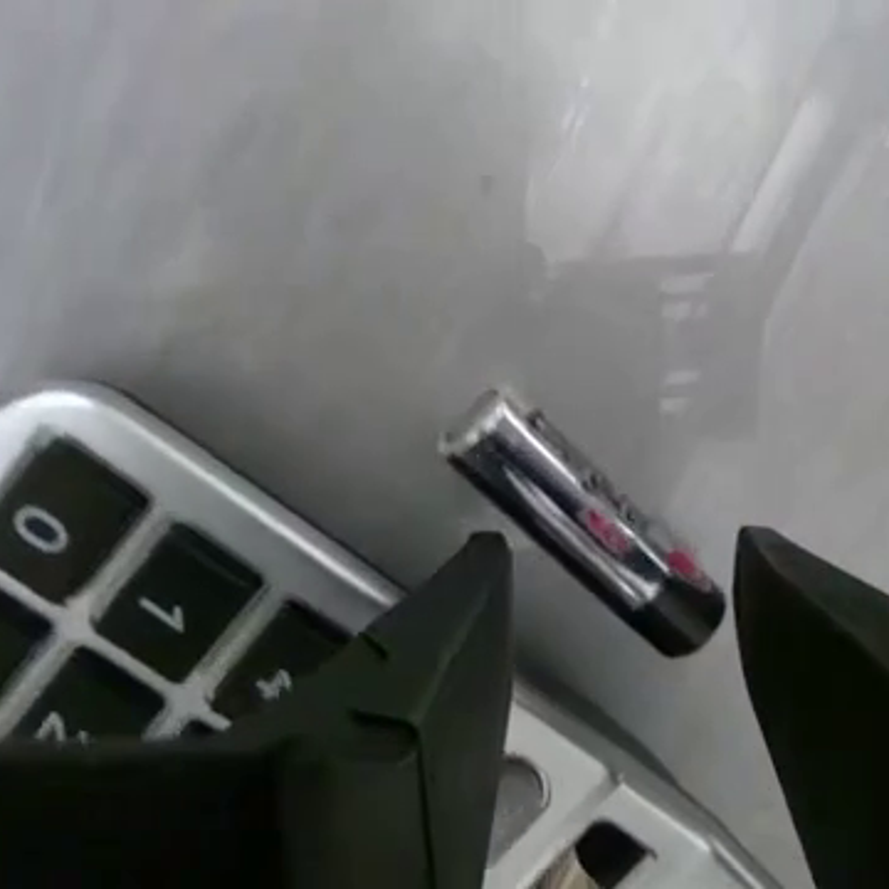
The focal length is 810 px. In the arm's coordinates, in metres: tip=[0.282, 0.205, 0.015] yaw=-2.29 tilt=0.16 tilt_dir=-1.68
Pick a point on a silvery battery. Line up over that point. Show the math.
Silvery battery: pixel (581, 524)
Where the gripper would land: (634, 580)
Error right in the image ~ -0.008 m
Error up in the image ~ 0.009 m
Image right, in the arm's axes = (cos(yaw), sin(yaw)) = (cos(-2.29), sin(-2.29)) = (-0.659, -0.752)
Image up, in the arm's axes = (-sin(yaw), cos(yaw)) = (0.752, -0.659)
Move = error right * image right + error up * image up = -0.008 * (-0.659, -0.752) + 0.009 * (0.752, -0.659) = (0.012, 0.000) m
New position = tip + move = (0.282, 0.205) + (0.012, 0.000) = (0.294, 0.205) m
Distance to move = sqrt(0.012**2 + 0.000**2) = 0.012 m
Lined up already (within 0.02 m)? 0.012 < 0.02, so yes
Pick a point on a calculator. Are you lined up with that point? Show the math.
Calculator: pixel (137, 616)
Where the gripper would land: (634, 580)
Error right in the image ~ -0.062 m
Error up in the image ~ 0.001 m
Image right, in the arm's axes = (cos(yaw), sin(yaw)) = (cos(-2.29), sin(-2.29)) = (-0.659, -0.752)
Image up, in the arm's axes = (-sin(yaw), cos(yaw)) = (0.752, -0.659)
Move = error right * image right + error up * image up = -0.062 * (-0.659, -0.752) + 0.001 * (0.752, -0.659) = (0.042, 0.046) m
New position = tip + move = (0.282, 0.205) + (0.042, 0.046) = (0.324, 0.251) m
Distance to move = sqrt(0.042**2 + 0.046**2) = 0.062 m
Lined up (within 0.02 m)? 0.062 >= 0.02, so no
